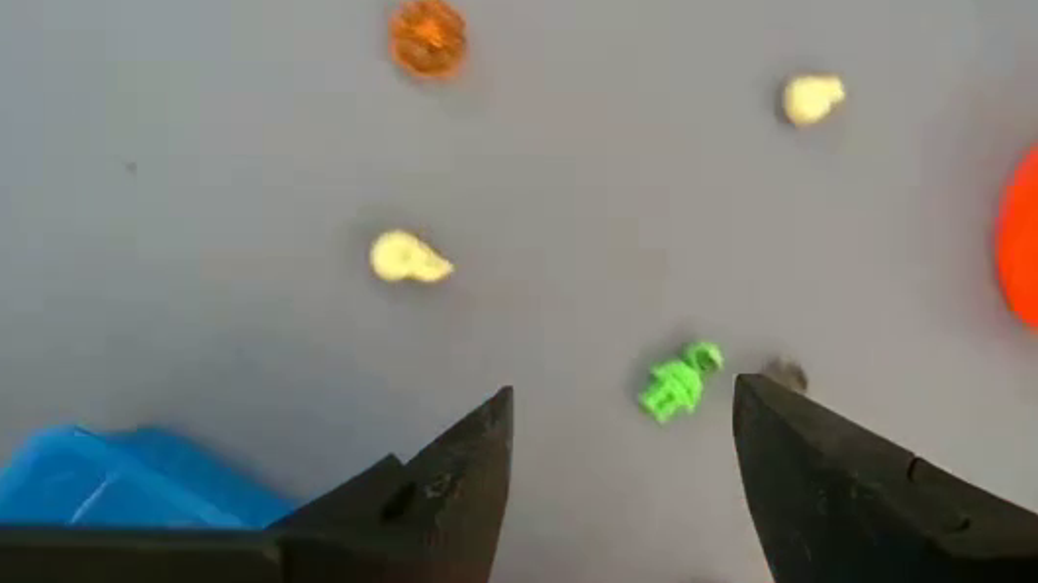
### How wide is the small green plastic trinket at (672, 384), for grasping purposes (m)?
0.021 m.

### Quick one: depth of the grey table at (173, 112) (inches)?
7.1 in.

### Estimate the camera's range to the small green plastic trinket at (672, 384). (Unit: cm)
23.3 cm.

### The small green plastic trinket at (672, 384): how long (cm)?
3.5 cm.

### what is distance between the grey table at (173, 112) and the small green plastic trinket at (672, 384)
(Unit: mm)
183 mm.

